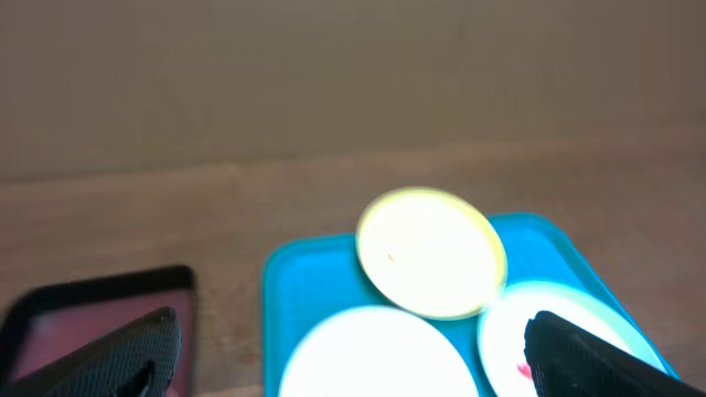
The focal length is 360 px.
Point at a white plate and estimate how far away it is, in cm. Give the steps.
Pixel: (380, 353)
Edges: (295, 351), (457, 351)
Size in the image = 457 − 295 = 162 px
Physical size ≈ 16.7 cm
Depth = focal length × physical size ÷ size in the image = 360 × 16.7 ÷ 162 = 37.1 cm
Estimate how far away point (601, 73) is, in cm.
64.8
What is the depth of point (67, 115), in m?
0.516
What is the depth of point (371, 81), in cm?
57.4
